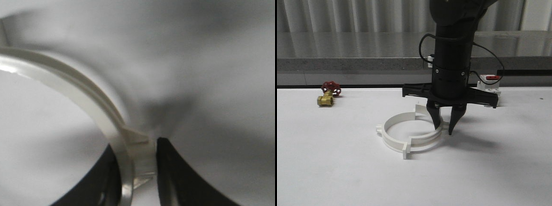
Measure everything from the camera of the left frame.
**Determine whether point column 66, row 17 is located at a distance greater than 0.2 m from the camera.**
no

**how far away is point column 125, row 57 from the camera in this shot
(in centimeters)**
12.2 cm

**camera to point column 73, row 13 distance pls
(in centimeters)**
11.7 cm

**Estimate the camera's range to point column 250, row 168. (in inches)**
5.4 in

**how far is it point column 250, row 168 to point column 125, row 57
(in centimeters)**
9.5 cm

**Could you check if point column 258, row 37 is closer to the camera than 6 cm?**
no

